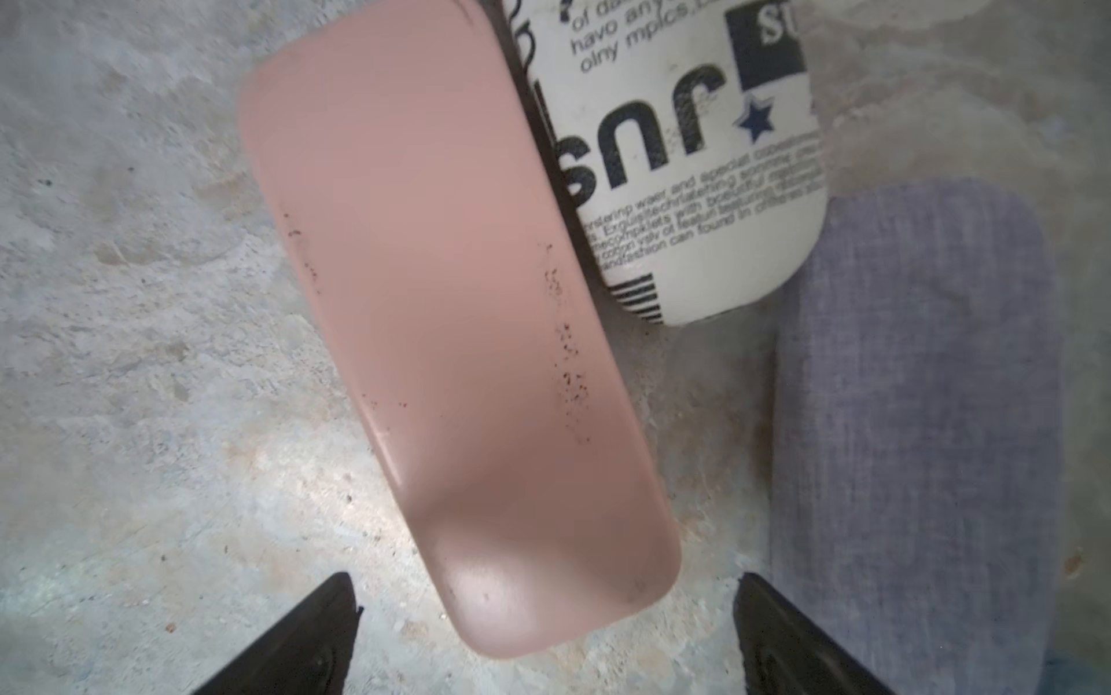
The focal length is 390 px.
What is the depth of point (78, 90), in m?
0.13
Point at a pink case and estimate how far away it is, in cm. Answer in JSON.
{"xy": [387, 138], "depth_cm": 9.8}
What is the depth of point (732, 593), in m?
0.14
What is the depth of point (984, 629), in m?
0.11
